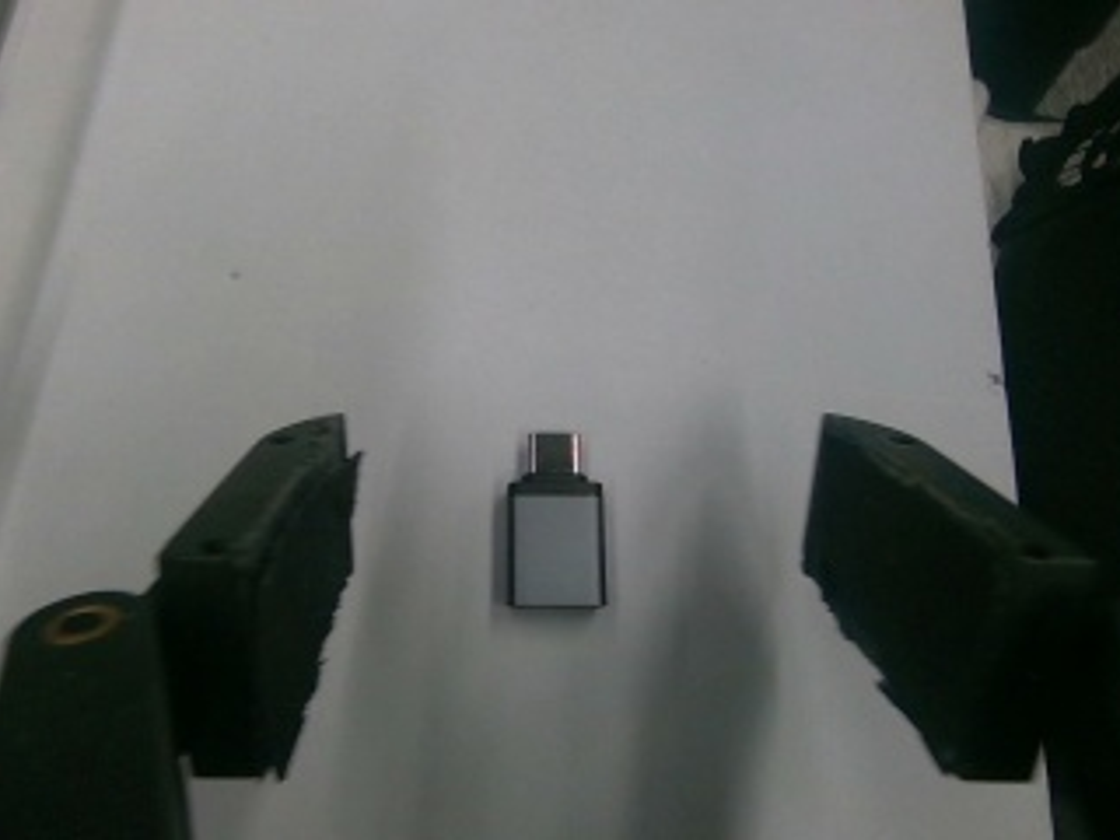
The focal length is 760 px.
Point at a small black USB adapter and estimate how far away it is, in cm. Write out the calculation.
Location: (558, 544)
Edge pixels: (556, 435), (556, 607)
Apparent size = 607 - 435 = 172 px
Real size ≈ 2.7 cm
Depth = focal length * real size / apparent size = 760 * 2.7 / 172 = 11.9 cm
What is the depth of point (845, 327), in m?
0.13
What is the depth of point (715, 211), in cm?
13.6
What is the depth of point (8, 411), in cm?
12.2
